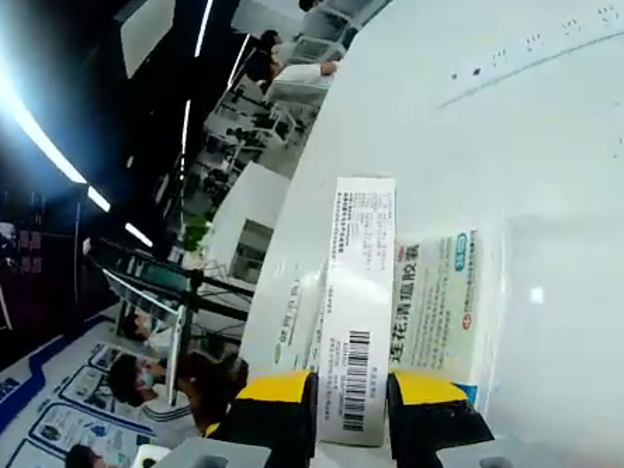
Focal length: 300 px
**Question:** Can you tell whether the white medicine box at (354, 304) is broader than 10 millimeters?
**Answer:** yes

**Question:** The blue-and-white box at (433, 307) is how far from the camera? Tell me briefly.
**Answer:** 165 millimeters, roughly.

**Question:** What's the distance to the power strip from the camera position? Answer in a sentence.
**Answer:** It's 165 millimeters away.

